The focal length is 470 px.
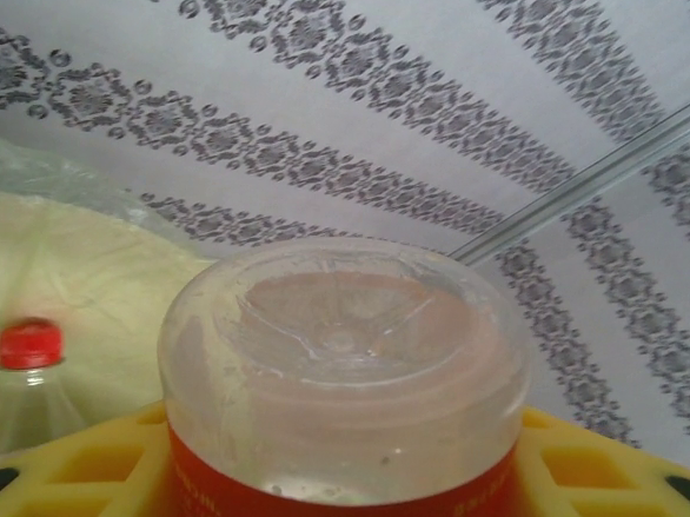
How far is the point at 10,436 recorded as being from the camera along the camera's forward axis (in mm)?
243

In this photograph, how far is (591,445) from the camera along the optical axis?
0.073 meters

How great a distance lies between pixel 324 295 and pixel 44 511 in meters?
0.051

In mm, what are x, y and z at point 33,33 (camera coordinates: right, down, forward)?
(-207, -149, 299)

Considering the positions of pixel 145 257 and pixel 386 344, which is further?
pixel 145 257

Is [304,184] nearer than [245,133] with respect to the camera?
No

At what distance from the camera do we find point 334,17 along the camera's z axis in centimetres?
36.3

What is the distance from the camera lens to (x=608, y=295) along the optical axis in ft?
2.421

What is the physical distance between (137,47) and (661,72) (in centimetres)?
60.6

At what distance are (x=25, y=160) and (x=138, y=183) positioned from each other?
287 millimetres

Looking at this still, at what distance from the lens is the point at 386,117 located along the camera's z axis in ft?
1.612

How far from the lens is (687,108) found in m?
0.672

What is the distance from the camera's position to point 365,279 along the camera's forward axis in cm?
9.2

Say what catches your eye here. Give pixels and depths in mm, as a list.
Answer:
- red-capped bottle (26, 357): 241 mm

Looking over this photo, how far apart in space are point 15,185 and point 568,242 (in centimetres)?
79.0

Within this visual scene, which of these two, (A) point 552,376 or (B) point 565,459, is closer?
(B) point 565,459

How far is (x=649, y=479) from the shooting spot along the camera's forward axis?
0.210 feet

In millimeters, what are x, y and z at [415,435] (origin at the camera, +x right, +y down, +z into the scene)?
(9, 22, 59)
